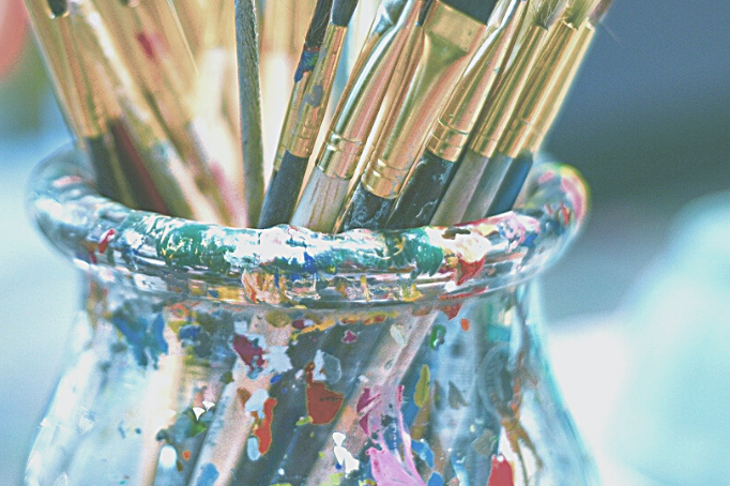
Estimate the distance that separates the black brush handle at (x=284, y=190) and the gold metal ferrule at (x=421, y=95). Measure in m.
~0.033 meters
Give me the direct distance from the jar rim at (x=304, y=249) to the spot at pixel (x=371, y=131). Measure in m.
~0.035 meters
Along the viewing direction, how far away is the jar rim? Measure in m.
~0.295 meters
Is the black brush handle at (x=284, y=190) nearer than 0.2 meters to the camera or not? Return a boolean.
false
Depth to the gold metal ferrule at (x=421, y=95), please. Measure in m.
~0.307 meters
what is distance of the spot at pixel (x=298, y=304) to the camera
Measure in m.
~0.298 meters
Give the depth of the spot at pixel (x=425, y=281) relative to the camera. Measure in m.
~0.299 meters
